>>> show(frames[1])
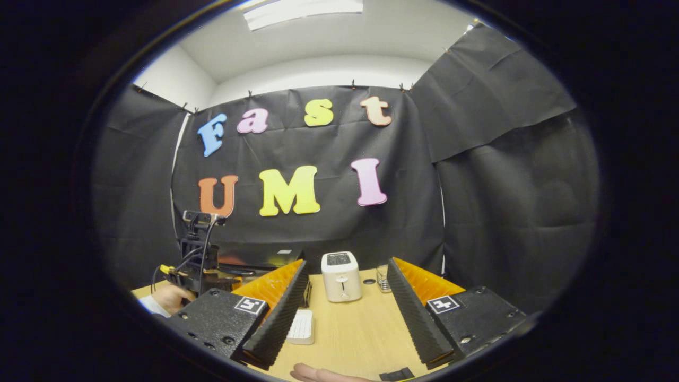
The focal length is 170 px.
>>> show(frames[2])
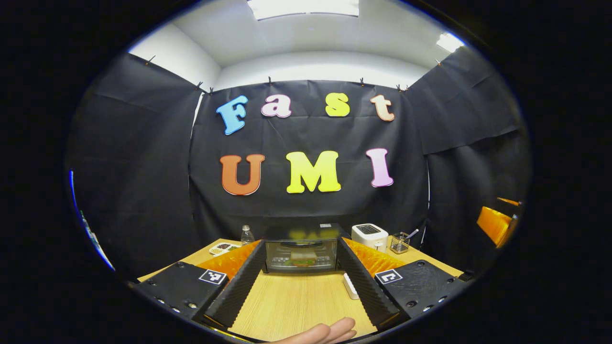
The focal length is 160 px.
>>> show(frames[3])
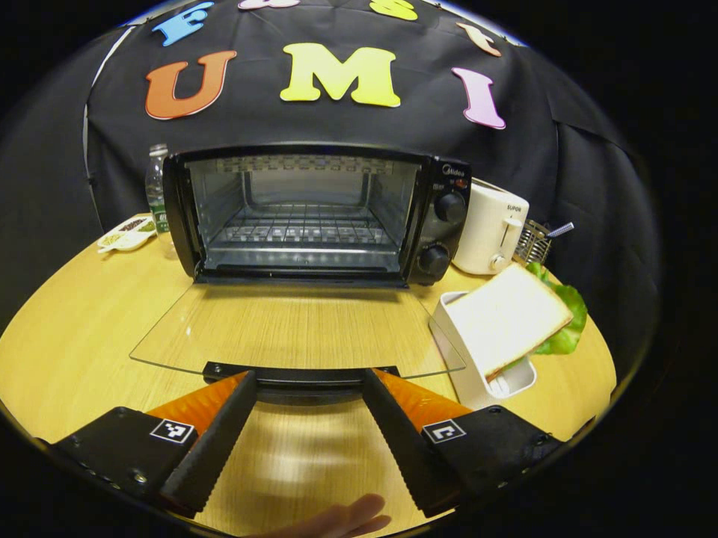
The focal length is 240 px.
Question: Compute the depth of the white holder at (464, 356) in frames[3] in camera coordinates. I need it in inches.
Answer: Around 7.5 in

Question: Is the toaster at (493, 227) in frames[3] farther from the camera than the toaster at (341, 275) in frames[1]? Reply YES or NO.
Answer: NO

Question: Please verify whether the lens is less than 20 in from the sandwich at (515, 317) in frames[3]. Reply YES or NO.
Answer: YES

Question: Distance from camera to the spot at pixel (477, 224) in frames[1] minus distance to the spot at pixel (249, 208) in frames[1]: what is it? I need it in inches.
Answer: Around -10.4 in

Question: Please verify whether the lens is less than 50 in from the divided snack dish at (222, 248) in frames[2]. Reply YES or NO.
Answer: YES

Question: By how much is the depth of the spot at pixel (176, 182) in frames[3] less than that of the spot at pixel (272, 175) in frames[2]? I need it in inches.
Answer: 29.8 in

